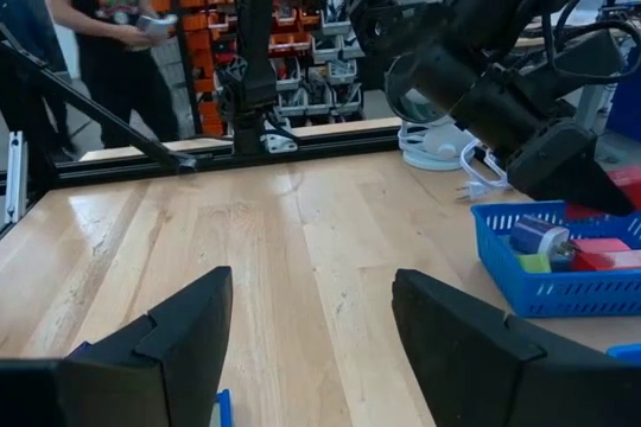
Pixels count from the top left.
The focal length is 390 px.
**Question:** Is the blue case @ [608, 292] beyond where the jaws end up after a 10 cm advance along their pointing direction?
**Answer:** yes

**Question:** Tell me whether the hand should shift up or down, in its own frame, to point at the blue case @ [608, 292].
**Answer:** down

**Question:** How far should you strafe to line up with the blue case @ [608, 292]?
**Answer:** right by 25.2 cm

